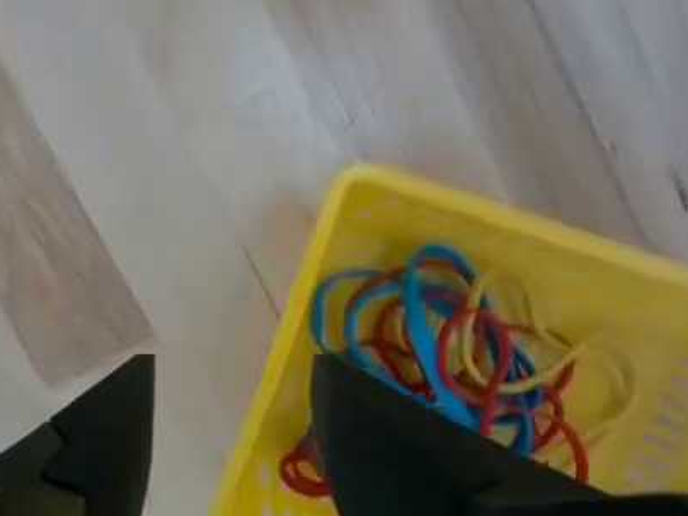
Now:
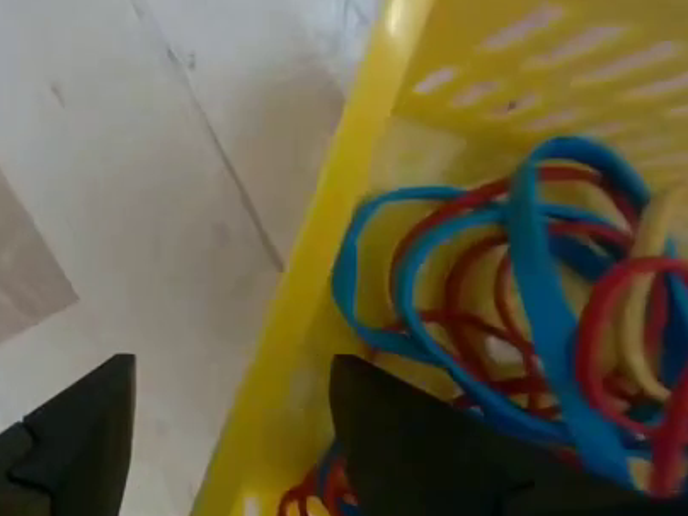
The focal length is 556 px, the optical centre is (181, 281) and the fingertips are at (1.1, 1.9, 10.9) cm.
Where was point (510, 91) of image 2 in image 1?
[404, 217]
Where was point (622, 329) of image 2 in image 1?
[462, 349]
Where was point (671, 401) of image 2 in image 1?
[488, 387]
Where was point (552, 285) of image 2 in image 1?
[427, 325]
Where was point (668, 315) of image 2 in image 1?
[485, 341]
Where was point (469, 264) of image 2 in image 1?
[387, 314]
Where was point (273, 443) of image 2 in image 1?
[275, 429]
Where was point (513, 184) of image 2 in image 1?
[406, 269]
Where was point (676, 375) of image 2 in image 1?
[490, 373]
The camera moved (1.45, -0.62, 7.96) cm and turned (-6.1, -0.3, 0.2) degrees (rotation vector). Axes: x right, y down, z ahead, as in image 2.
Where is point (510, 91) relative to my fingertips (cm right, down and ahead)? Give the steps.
Same point in image 1: (404, 217)
Lens distortion: small
Without the rotation = (404, 217) rotated by (6.1, 0.3, -0.2) degrees = (411, 155)
Parallax in x = 411 − 510 = -99 px
Pixels from centre = 411 − 181 = 230 px
Depth = (focal length × move right − pixels from centre × move ahead) ÷ parallax = (556 × 1.45 − 230 × 7.96) ÷ (-99) = (806.2 − 1830.8) ÷ (-99) = -1024.6 ÷ (-99) = 10.3 cm
Right of the camera = (x − centre x) × depth ÷ focal length = (510 − 181) × 10.3 ÷ 556 = 6.1 cm
Down from the camera = (y − centre y) × depth ÷ focal length = (91 − 281) × 10.3 ÷ 556 = -3.5 cm
Offset = (right, down, depth) − fingertips = (6.1, -3.5, 10.3) − (1.1, 1.9, 10.9) = (5.0, -5.4, -0.6) cm
Between the fingers? no
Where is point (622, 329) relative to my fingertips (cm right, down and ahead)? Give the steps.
Same point in image 1: (462, 349)
Lens distortion: small
Without the rotation = (462, 349) rotated by (6.1, 0.3, -0.2) degrees = (464, 289)
Parallax in x = 464 − 622 = -158 px
Pixels from centre = 464 − 181 = 283 px
Depth = (focal length × move right − pixels from centre × move ahead) ÷ parallax = (556 × 1.45 − 283 × 7.96) ÷ (-158) = (806.2 − 2252.68) ÷ (-158) = -1446.48 ÷ (-158) = 9.2 cm
Right of the camera = (x − centre x) × depth ÷ focal length = (622 − 181) × 9.2 ÷ 556 = 7.3 cm
Down from the camera = (y − centre y) × depth ÷ focal length = (329 − 281) × 9.2 ÷ 556 = 0.8 cm
Offset = (right, down, depth) − fingertips = (7.3, 0.8, 9.2) − (1.1, 1.9, 10.9) = (6.2, -1.1, -1.7) cm
Between the fingers? no
